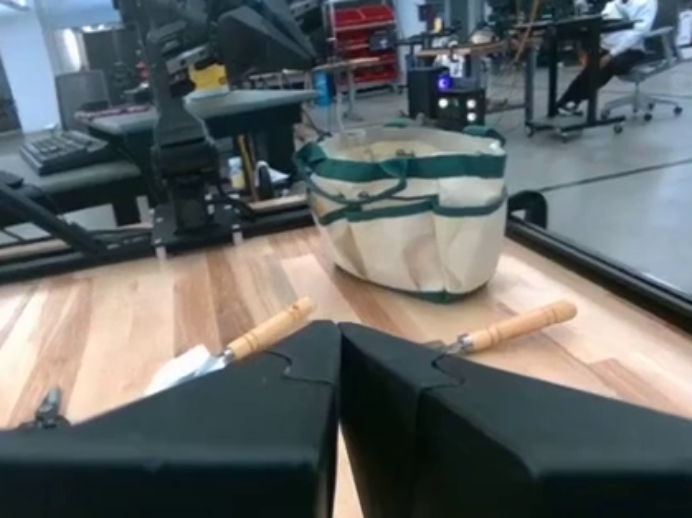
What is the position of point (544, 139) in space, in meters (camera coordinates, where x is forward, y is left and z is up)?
(4.871, -1.707, 1.045)

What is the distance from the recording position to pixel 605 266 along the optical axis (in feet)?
1.768

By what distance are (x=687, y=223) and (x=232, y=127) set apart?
9.041ft

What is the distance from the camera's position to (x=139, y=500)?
3.8 centimetres

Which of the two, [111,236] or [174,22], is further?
[111,236]

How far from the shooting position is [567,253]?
58.1 centimetres

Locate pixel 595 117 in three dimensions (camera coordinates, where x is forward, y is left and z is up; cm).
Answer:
(464.7, -203.7, 116.6)

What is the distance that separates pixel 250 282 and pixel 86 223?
46.3cm

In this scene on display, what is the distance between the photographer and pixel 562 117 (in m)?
4.798

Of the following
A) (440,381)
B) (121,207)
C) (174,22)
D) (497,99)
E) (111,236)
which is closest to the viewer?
(440,381)

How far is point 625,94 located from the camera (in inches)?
195.10

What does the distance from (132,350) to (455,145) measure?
0.374 meters

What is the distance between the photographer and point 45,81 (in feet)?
13.611

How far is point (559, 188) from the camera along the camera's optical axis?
11.886 feet

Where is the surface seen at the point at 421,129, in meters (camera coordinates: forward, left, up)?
(0.571, -0.077, 0.136)

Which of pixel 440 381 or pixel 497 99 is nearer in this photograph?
pixel 440 381

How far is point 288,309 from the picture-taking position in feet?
1.611

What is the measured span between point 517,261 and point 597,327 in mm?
146

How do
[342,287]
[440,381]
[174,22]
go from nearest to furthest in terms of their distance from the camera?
[440,381] → [174,22] → [342,287]

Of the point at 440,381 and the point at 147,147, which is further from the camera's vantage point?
the point at 147,147

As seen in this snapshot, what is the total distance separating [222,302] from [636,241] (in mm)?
2746

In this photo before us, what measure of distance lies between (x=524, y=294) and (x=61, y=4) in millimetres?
4774

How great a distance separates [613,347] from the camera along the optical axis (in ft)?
1.446
